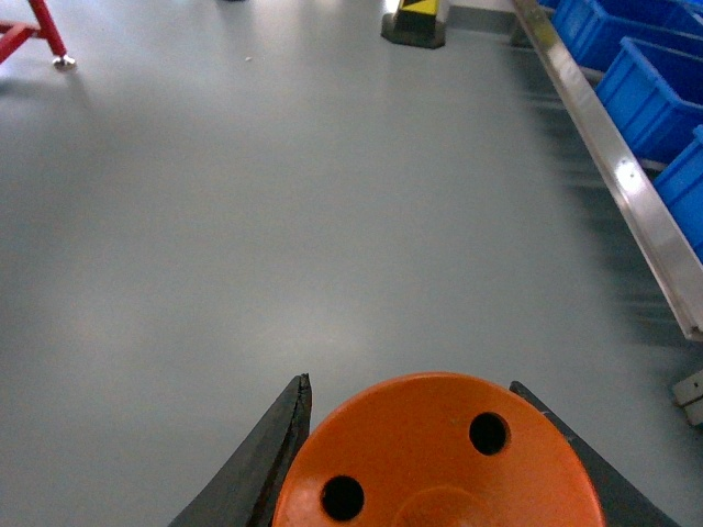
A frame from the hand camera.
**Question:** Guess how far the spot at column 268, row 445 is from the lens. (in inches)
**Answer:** 3.2 inches

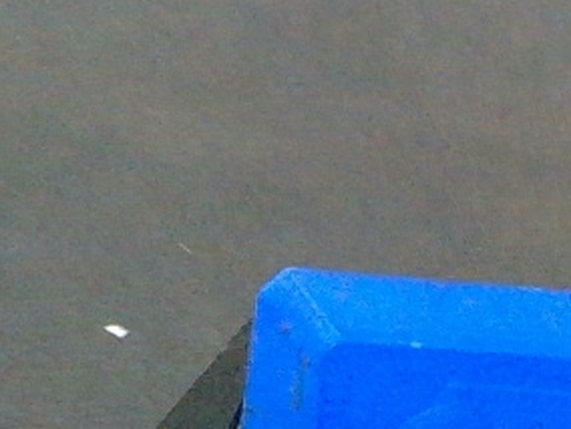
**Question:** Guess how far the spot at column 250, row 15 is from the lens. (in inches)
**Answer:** 14.4 inches

